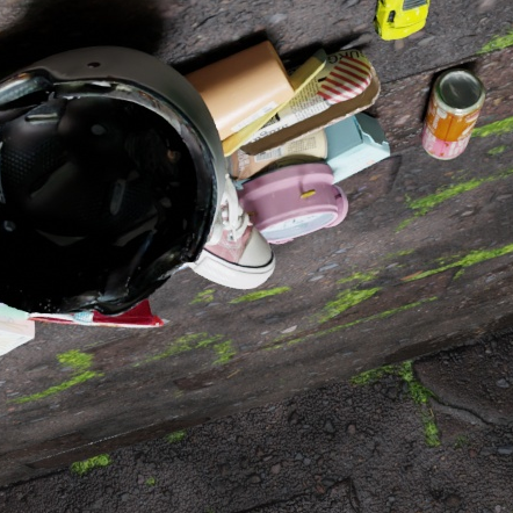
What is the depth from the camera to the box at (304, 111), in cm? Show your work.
Edge pixels: (240, 147), (378, 87)
Physical span parallel to the image plane ≈ 15.0 cm
Apparent span = √((378 − 240)² + (147 − 87)²) = 150 px
Focal length ≈ 1060 px
Depth = focal length × physical span ÷ apparent span = 1060 × 15.0 ÷ 150 = 106.0 cm
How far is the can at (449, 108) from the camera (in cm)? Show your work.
Edge pixels: (467, 70), (433, 157)
Physical span parallel to the image plane ≈ 10.9 cm
Apparent span = √((467 − 433)² + (157 − 70)²) = 93 px
Depth = focal length × physical span ÷ apparent span = 1060 × 10.9 ÷ 93 = 124.2 cm
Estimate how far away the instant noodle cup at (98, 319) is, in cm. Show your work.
Edge pixels: (29, 317), (160, 317)
Physical span parallel to the image plane ≈ 17.3 cm
Apparent span = 160 − 29 = 131 px
Depth = focal length × physical span ÷ apparent span = 1060 × 17.3 ÷ 131 = 140.0 cm
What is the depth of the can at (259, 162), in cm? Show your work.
Edge pixels: (231, 168), (327, 141)
Physical span parallel to the image plane ≈ 11.0 cm
Apparent span = √((327 − 231)² + (168 − 141)²) = 100 px
Depth = focal length × physical span ÷ apparent span = 1060 × 11.0 ÷ 100 = 116.6 cm
